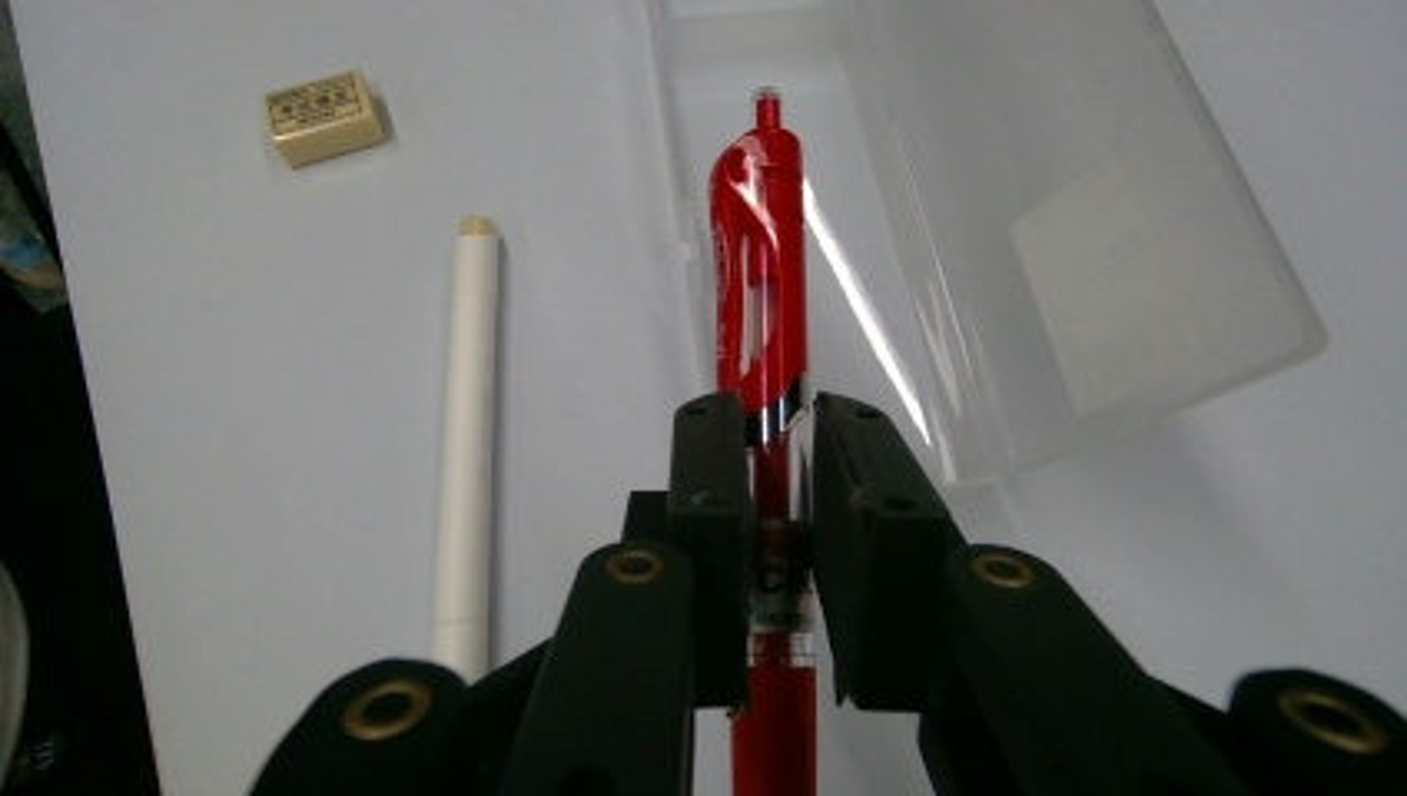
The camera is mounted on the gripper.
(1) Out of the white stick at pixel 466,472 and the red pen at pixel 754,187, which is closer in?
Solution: The red pen.
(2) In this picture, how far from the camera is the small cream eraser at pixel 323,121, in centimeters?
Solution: 22.9 centimeters.
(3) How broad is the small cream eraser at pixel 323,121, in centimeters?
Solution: 3.3 centimeters.
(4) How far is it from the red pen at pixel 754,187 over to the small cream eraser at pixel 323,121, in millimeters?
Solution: 197 millimeters.
